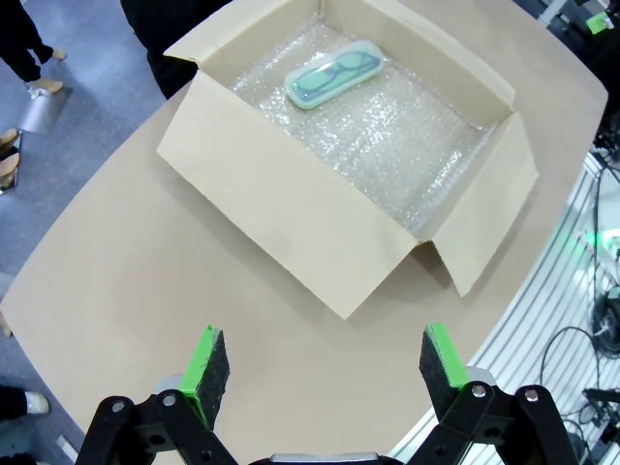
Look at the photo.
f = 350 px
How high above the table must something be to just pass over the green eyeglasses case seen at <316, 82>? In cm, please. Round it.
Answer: approx. 4cm
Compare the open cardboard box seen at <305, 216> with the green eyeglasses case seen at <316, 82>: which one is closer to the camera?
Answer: the open cardboard box
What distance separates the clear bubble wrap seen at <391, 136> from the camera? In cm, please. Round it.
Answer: approx. 49cm
